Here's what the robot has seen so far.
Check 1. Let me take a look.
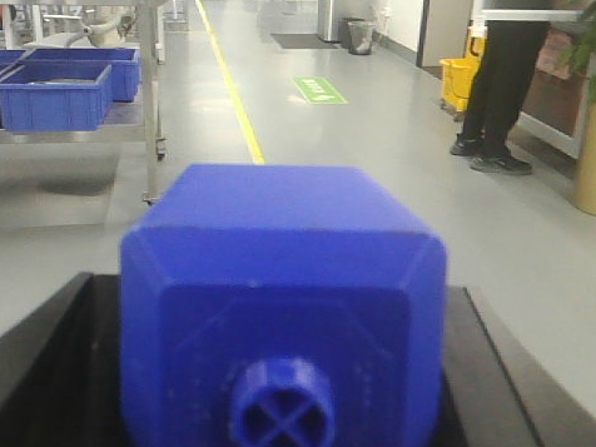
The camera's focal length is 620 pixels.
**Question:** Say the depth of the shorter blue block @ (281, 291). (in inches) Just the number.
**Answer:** 3.0

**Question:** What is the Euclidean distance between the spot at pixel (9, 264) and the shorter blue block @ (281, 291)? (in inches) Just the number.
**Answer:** 87.4

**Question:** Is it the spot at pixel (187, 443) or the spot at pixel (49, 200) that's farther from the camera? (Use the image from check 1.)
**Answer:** spot at pixel (49, 200)

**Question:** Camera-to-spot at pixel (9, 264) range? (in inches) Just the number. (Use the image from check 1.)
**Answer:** 81.3

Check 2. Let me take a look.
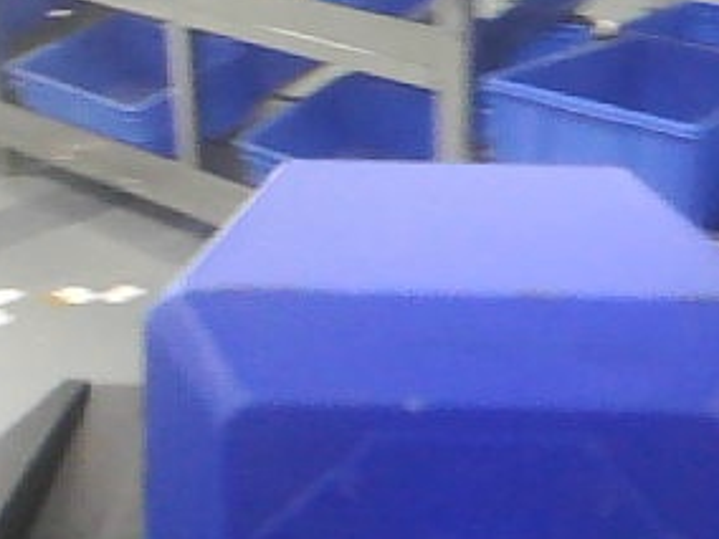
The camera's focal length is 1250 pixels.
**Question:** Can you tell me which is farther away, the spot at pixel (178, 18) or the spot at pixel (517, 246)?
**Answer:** spot at pixel (178, 18)

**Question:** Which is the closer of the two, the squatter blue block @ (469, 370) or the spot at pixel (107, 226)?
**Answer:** squatter blue block @ (469, 370)

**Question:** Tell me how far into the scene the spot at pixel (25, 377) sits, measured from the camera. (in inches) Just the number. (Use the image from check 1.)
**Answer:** 3.1

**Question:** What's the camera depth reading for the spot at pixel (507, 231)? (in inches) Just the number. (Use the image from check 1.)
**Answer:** 92.0

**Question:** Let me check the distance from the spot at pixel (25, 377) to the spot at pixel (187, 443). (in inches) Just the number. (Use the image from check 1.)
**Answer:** 0.9

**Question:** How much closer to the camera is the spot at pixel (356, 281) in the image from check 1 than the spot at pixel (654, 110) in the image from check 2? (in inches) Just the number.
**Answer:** 80.6

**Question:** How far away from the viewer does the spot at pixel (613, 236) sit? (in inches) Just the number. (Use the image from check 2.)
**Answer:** 3.9

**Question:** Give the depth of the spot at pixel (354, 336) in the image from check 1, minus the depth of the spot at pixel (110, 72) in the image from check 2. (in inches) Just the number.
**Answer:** -100.8

